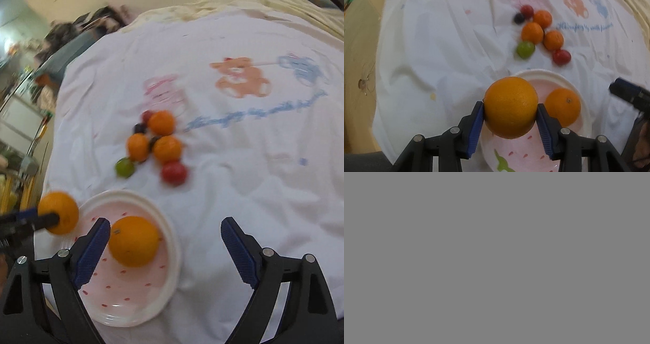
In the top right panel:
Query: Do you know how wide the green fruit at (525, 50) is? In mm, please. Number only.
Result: 30
